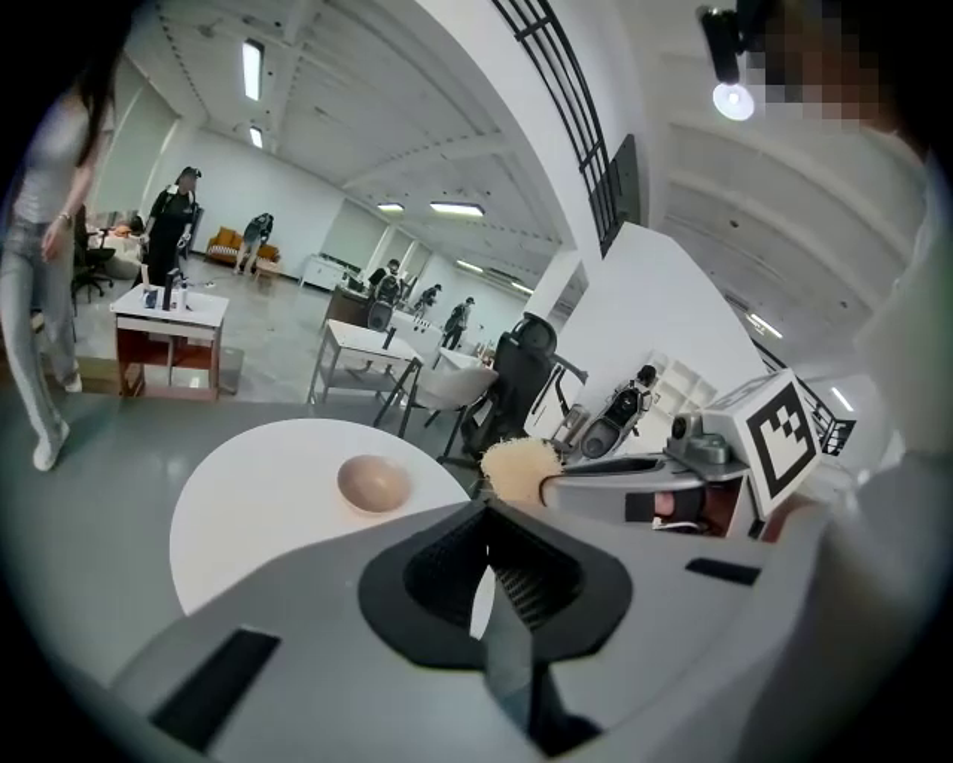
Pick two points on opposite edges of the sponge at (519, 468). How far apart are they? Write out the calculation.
True span ~ 4.5 cm
Edges: (488, 449), (542, 482)
Apparent span = sqrt((542 - 488)**2 + (482 - 449)**2) = 63 px
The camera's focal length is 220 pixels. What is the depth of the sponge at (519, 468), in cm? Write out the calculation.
Depth = focal length * true span / apparent span = 220 * 4.5 / 63 = 15.7 cm
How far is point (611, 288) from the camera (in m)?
2.919
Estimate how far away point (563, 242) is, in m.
2.411
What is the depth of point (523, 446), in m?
0.156
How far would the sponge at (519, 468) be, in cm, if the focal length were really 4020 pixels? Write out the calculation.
Depth = focal length * true span / apparent span = 4020 * 4.5 / 63 = 287.1 cm
